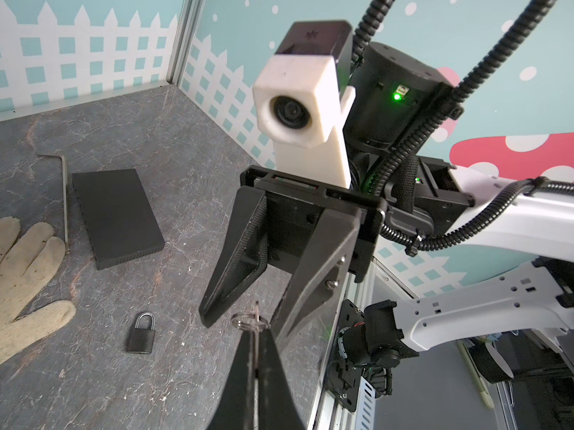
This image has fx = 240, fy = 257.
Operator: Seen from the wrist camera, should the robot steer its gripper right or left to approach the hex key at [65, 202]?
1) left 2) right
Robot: 1) left
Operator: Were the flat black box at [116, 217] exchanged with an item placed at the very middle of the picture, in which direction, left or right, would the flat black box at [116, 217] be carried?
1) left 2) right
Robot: 2) right
